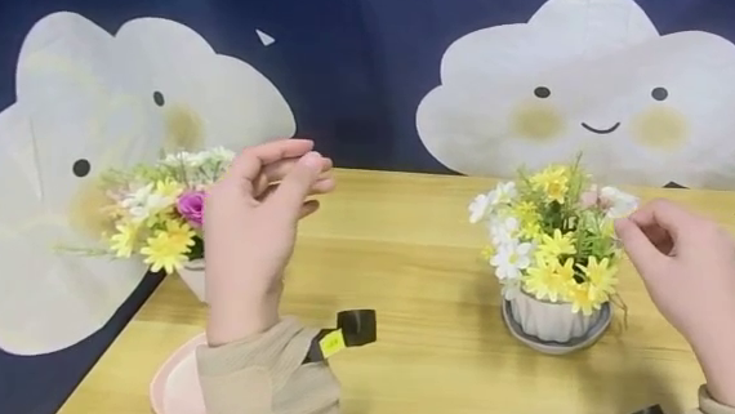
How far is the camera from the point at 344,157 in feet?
2.800

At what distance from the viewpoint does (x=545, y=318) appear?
54.5cm

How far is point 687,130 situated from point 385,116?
1.206 ft

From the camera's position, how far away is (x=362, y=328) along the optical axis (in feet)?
1.481

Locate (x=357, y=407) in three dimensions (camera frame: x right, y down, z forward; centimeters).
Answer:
(-0.5, 19.9, 58.3)

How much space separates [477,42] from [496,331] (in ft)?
1.103

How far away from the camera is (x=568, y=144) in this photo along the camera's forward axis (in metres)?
0.696

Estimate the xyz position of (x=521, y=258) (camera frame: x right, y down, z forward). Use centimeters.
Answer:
(11.8, 4.6, 46.6)

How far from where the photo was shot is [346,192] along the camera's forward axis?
84.6 cm

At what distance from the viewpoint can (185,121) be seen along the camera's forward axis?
78.4cm

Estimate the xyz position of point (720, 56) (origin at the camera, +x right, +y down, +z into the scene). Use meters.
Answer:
(0.358, -0.173, 0.549)

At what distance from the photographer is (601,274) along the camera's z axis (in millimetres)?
456

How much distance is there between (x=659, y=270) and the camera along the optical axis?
352mm

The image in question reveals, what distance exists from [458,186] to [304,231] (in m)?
0.198

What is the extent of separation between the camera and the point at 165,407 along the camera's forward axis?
2.010ft

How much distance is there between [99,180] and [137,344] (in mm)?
181
